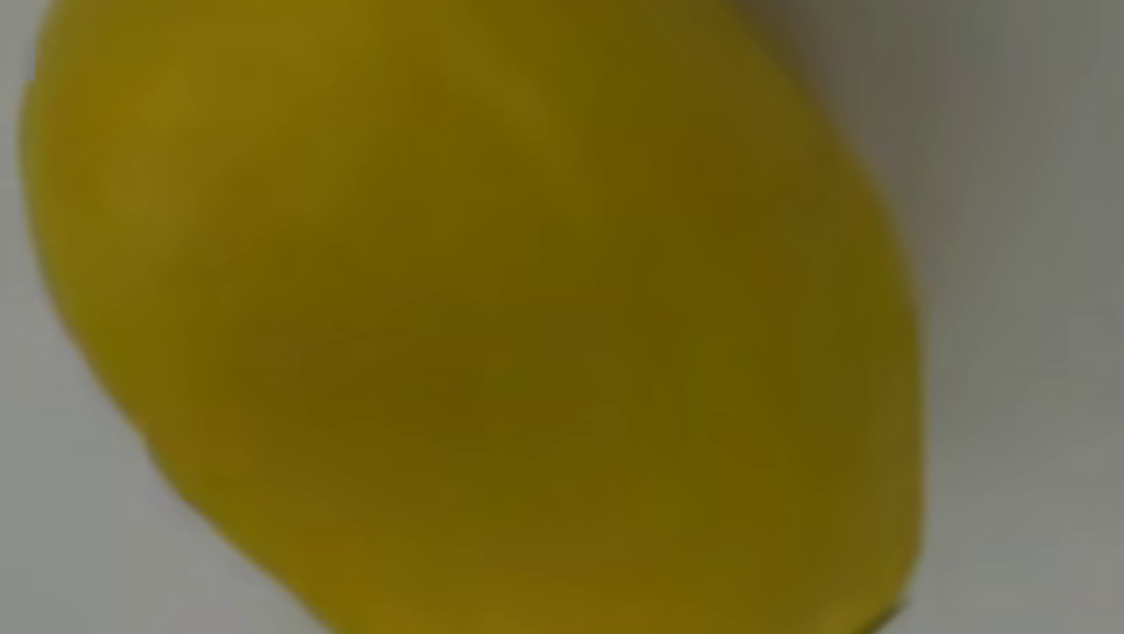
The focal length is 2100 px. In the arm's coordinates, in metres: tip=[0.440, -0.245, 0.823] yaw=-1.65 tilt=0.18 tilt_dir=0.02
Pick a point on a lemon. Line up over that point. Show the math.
Lemon: pixel (467, 253)
Going straight down, the gripper lands at: (548, 306)
Offset right in the picture ≈ -0.006 m
Offset up in the picture ≈ 0.004 m
Picture right, in the arm's axes = (cos(yaw), sin(yaw)) = (cos(-1.65), sin(-1.65)) = (-0.079, -0.997)
Picture up, in the arm's axes = (-sin(yaw), cos(yaw)) = (0.997, -0.079)
Move = offset right × picture right + offset up × picture up = -0.006 × (-0.079, -0.997) + 0.004 × (0.997, -0.079) = (0.004, 0.006) m
Goal = tip + move = (0.440, -0.245) + (0.004, 0.006) = (0.444, -0.239) m
Distance to move = √(0.004² + 0.006²) = 0.007 m
Lined up before moving (within 0.02 m)? 0.007 < 0.02, so yes
